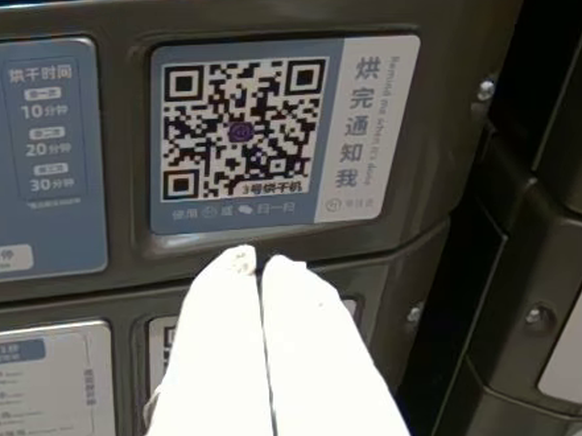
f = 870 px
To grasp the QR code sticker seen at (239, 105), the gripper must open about 6.3 cm.
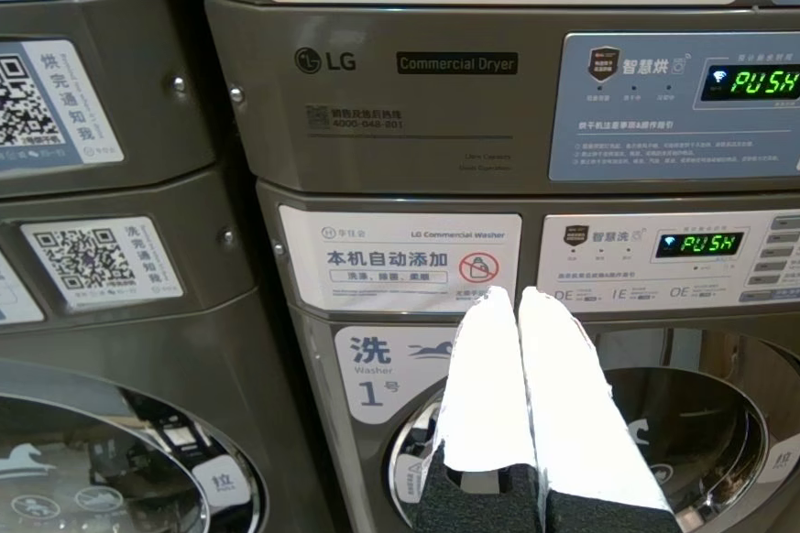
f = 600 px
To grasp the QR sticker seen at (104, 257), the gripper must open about 9.8 cm.
